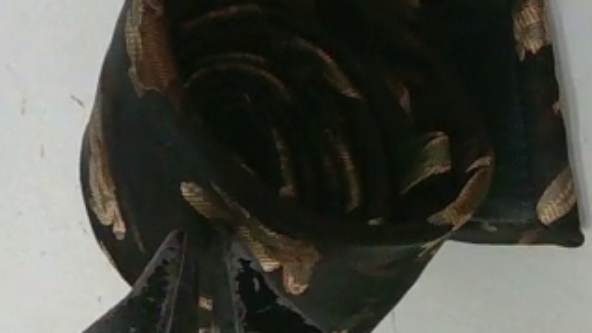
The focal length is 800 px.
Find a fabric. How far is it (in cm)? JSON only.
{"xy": [328, 123], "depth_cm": 17.1}
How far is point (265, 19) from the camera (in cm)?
17.2
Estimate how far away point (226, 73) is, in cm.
17.1
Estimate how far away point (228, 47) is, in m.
0.171
